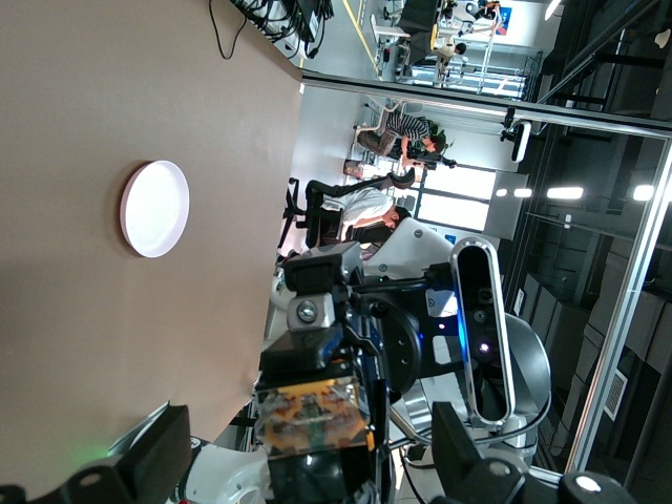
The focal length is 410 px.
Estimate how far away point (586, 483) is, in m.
0.095
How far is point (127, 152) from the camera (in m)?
0.680
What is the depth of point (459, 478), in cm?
11.4
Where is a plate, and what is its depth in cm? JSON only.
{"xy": [154, 200], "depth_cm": 75.3}
